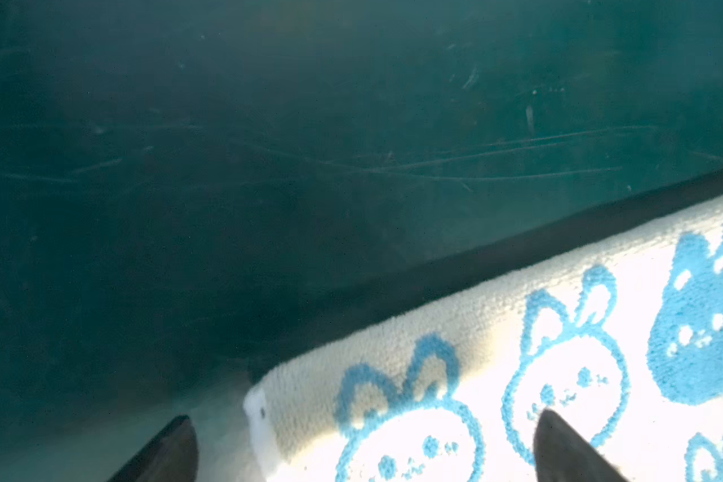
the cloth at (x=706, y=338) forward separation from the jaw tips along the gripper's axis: 39 mm
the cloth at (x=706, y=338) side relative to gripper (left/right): right
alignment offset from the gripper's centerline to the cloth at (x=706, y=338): right 128 mm, down 21 mm
